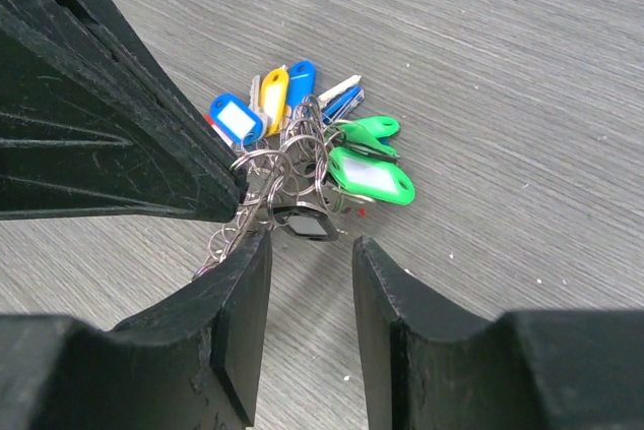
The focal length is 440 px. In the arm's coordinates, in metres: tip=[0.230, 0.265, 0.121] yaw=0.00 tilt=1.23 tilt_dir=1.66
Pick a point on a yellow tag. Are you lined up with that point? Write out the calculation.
Yellow tag: pixel (274, 83)
Spot straight below the gripper: (360, 286)
Error right in the image ≈ -0.049 m
Error up in the image ≈ 0.130 m
Image right, in the arm's axes = (cos(yaw), sin(yaw)) = (cos(0.00), sin(0.00)) = (1.000, 0.000)
Image up, in the arm's axes = (-sin(yaw), cos(yaw)) = (0.000, 1.000)
Move = error right · image right + error up · image up = -0.049 · (1.000, 0.000) + 0.130 · (0.000, 1.000) = (-0.049, 0.130) m
Target = tip + move = (0.230, 0.265) + (-0.049, 0.130) = (0.181, 0.395) m
Length of the move = √((-0.049)² + 0.130²) = 0.139 m
Lined up (within 0.02 m)? 0.139 ≥ 0.02, so no
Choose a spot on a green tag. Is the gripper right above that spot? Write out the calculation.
Green tag: pixel (370, 178)
Spot straight below the gripper: (360, 286)
Error right in the image ≈ 0.017 m
Error up in the image ≈ 0.037 m
Image right, in the arm's axes = (cos(yaw), sin(yaw)) = (cos(0.00), sin(0.00)) = (1.000, 0.000)
Image up, in the arm's axes = (-sin(yaw), cos(yaw)) = (0.000, 1.000)
Move = error right · image right + error up · image up = 0.017 · (1.000, 0.000) + 0.037 · (0.000, 1.000) = (0.017, 0.037) m
Target = tip + move = (0.230, 0.265) + (0.017, 0.037) = (0.247, 0.302) m
Length of the move = √(0.017² + 0.037²) = 0.041 m
Lined up (within 0.02 m)? 0.041 ≥ 0.02, so no
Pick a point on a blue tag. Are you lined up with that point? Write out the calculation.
Blue tag: pixel (236, 119)
Spot straight below the gripper: (360, 286)
Error right in the image ≈ -0.070 m
Error up in the image ≈ 0.103 m
Image right, in the arm's axes = (cos(yaw), sin(yaw)) = (cos(0.00), sin(0.00)) = (1.000, 0.000)
Image up, in the arm's axes = (-sin(yaw), cos(yaw)) = (0.000, 1.000)
Move = error right · image right + error up · image up = -0.070 · (1.000, 0.000) + 0.103 · (0.000, 1.000) = (-0.070, 0.103) m
Target = tip + move = (0.230, 0.265) + (-0.070, 0.103) = (0.160, 0.368) m
Length of the move = √((-0.070)² + 0.103²) = 0.125 m
Lined up (within 0.02 m)? 0.125 ≥ 0.02, so no
